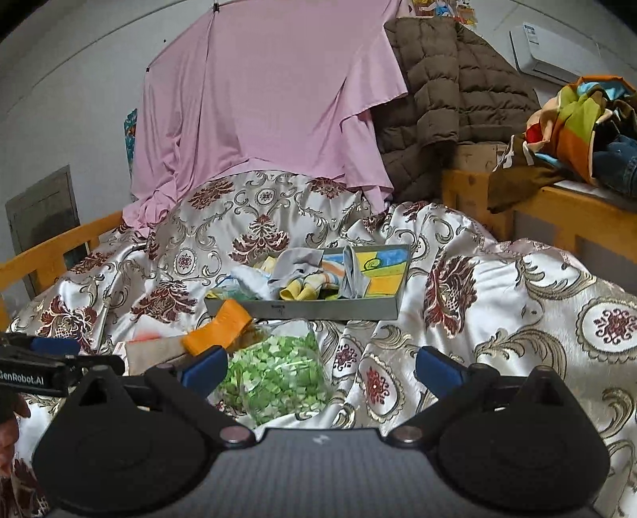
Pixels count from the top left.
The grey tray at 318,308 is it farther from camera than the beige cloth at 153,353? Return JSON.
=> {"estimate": true}
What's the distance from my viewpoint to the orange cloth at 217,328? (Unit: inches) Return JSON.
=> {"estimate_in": 13.1}
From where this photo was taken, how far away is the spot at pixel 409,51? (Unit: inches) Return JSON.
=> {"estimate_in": 25.6}
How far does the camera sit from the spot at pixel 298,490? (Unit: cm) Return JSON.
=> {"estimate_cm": 4.0}
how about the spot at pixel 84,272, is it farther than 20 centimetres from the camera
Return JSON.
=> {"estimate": true}
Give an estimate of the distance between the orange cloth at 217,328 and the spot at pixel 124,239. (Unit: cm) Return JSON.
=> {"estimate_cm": 66.3}
